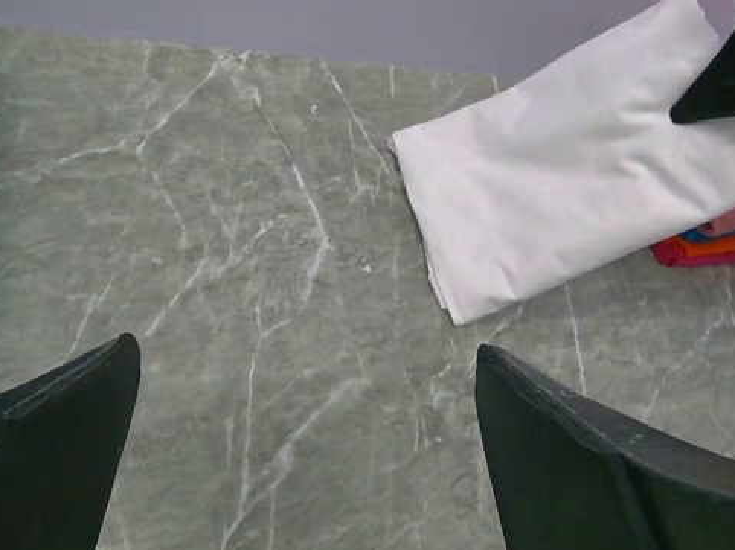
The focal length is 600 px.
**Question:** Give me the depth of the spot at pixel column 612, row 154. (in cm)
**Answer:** Approx. 50.6 cm.

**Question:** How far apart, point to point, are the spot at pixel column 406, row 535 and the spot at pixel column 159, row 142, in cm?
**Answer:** Approx. 38.4 cm.

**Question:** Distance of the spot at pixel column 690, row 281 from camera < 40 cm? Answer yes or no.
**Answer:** No.

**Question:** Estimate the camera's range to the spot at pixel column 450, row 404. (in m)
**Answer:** Approx. 0.478 m.

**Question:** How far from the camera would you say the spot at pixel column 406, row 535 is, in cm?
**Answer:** Approx. 40.6 cm.

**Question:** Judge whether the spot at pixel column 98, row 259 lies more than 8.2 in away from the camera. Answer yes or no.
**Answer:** Yes.

